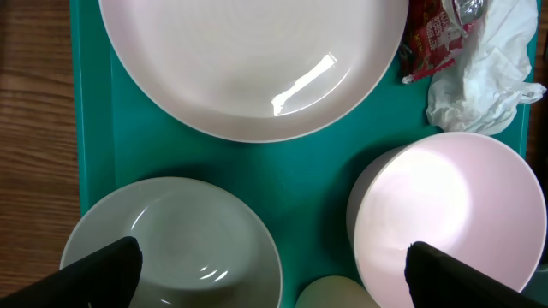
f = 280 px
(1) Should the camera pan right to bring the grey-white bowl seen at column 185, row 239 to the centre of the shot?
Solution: No.
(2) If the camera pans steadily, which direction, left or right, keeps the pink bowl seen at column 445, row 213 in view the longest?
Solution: Right.
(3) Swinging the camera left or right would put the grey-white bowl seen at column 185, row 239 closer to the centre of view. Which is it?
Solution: Left.
